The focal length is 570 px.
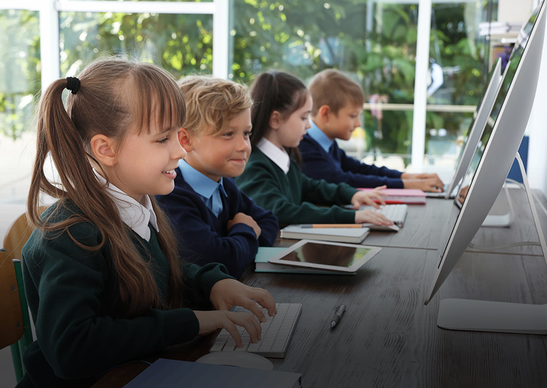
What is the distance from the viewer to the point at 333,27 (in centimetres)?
507

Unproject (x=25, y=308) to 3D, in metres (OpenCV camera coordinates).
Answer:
(-0.52, 0.24, 1.18)

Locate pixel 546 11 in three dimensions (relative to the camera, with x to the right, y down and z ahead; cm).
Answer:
(41, -28, 86)

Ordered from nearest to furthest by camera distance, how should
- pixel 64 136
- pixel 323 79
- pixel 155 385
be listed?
pixel 155 385, pixel 64 136, pixel 323 79

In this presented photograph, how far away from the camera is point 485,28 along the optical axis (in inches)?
144

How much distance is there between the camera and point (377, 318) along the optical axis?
1.01m

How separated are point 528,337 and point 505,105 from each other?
40cm

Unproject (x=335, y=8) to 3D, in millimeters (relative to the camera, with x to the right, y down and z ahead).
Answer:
(549, -1646, 5043)

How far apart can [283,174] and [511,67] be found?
111cm

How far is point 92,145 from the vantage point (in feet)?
3.14

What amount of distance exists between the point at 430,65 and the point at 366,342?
4.43m

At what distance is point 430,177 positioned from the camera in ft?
8.54

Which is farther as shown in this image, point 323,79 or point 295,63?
point 295,63

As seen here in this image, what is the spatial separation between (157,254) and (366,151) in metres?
4.30

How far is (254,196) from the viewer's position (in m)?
1.90

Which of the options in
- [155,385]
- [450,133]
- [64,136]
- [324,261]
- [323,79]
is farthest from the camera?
[450,133]

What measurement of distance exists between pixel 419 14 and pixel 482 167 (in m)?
4.42

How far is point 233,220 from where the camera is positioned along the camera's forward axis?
1.53 metres

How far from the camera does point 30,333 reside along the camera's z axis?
1.22 m

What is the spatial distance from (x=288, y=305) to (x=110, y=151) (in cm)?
42

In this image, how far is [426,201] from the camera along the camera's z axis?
229 cm

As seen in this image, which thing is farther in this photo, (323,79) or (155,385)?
(323,79)

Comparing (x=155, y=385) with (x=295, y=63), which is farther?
(x=295, y=63)
